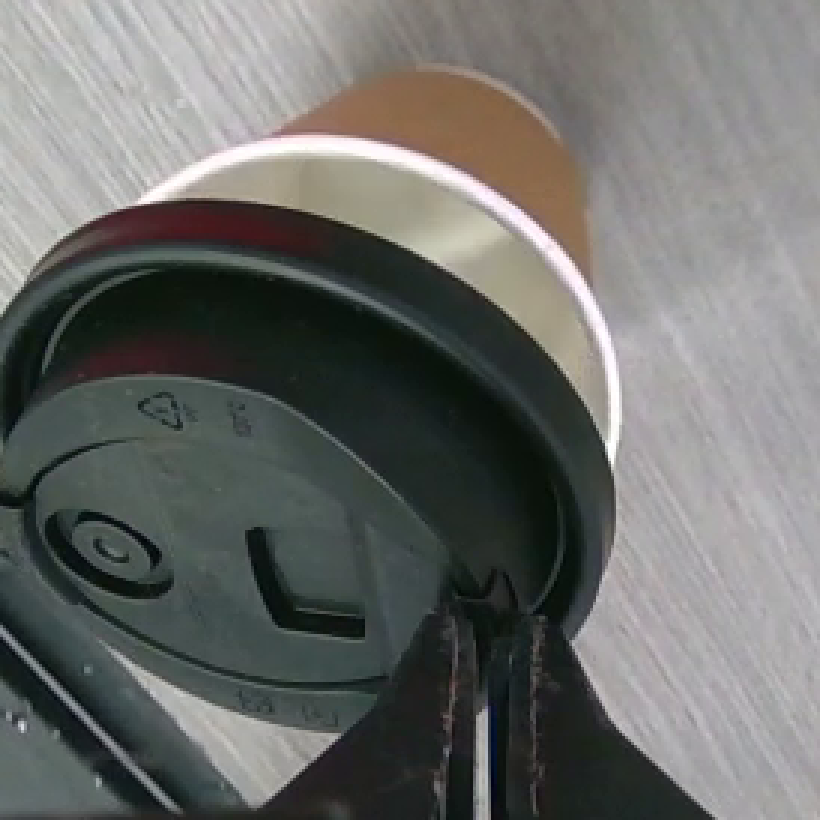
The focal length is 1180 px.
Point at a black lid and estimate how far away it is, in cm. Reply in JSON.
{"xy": [270, 429], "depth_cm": 13.3}
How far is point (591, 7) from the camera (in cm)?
23.6
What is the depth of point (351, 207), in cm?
15.5
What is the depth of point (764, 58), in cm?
23.8
